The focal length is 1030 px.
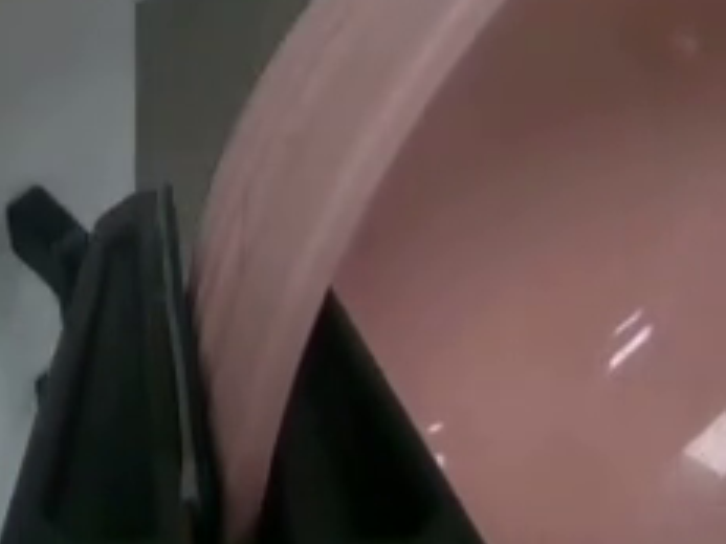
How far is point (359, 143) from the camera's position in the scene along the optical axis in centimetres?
8.0

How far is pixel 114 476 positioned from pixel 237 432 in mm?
10

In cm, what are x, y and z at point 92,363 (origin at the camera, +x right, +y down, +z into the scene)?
(-2.4, 0.8, 8.9)

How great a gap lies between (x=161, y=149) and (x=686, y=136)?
165mm

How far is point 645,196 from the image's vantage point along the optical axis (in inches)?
6.30

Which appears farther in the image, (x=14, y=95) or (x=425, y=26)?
(x=14, y=95)

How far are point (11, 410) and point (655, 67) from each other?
0.229 m

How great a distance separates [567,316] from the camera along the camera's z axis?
16.0 centimetres

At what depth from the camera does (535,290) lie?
0.515ft

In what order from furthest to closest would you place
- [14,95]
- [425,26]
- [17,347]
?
[17,347] → [14,95] → [425,26]

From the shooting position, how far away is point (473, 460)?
15.4 cm

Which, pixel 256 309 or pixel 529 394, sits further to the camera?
pixel 529 394

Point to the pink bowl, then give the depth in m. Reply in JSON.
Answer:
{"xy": [655, 331], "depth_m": 0.166}

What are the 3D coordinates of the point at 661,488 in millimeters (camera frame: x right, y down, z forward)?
(43, 32, 167)

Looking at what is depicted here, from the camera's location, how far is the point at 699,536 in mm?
168

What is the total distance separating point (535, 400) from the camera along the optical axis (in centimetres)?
16.0

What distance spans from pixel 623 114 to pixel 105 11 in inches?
4.92

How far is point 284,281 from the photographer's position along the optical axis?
3.21 inches
